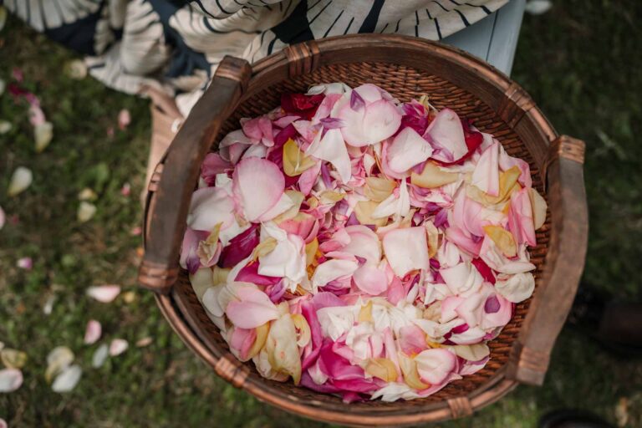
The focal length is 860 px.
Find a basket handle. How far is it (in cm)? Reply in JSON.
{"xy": [557, 262], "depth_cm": 72.6}
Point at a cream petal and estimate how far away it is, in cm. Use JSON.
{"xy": [257, 186], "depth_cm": 81.8}
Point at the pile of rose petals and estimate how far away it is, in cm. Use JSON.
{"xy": [361, 242], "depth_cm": 84.0}
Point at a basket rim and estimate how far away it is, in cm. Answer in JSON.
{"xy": [381, 44], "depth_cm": 79.7}
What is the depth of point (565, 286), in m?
0.72
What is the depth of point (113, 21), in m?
1.09
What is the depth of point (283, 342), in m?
0.80
